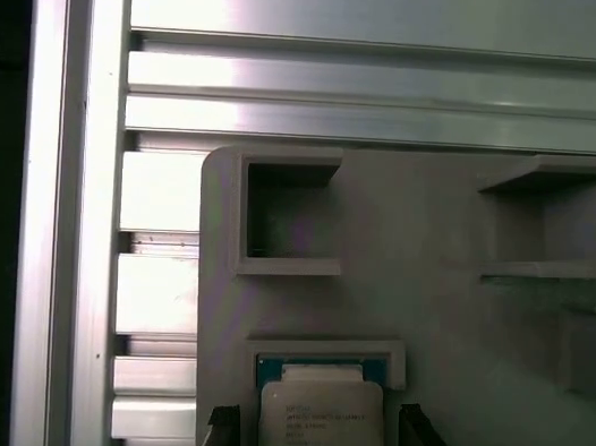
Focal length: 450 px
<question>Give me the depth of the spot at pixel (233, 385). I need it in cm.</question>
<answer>Approximately 16.5cm</answer>
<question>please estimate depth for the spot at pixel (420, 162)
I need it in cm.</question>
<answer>Approximately 17.9cm</answer>
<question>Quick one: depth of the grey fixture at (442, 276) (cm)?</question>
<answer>Approximately 17.5cm</answer>
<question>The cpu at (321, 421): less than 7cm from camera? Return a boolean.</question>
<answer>False</answer>
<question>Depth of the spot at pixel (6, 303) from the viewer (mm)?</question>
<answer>Approximately 968mm</answer>
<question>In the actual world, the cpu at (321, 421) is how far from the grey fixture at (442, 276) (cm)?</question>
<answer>Approximately 7.2cm</answer>
